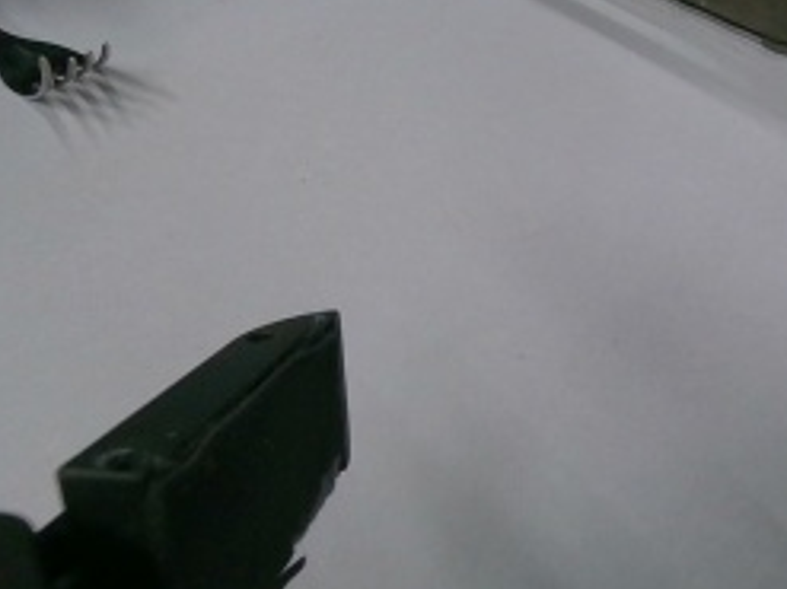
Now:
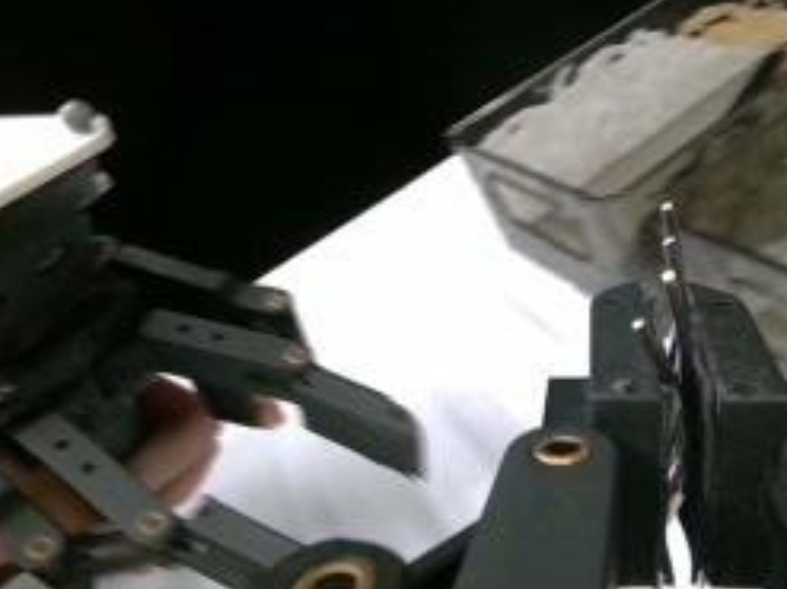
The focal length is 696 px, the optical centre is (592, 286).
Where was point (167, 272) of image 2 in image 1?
moved
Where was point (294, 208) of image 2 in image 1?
out of view
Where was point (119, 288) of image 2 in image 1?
moved
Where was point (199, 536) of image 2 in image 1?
moved
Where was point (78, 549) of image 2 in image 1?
moved
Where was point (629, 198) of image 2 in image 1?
out of view
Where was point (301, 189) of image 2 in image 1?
out of view
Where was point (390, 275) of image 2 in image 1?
out of view
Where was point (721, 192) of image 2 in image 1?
out of view
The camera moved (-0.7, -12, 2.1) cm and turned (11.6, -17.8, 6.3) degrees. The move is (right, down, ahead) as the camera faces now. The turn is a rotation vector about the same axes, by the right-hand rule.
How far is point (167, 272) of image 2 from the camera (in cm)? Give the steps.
Same point in image 1: it moved, so can't triangulate
Estimated depth ≈ 21.2 cm
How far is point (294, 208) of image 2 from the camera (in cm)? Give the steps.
Same point in image 1: out of view, so can't triangulate
Estimated depth ≈ 73.0 cm
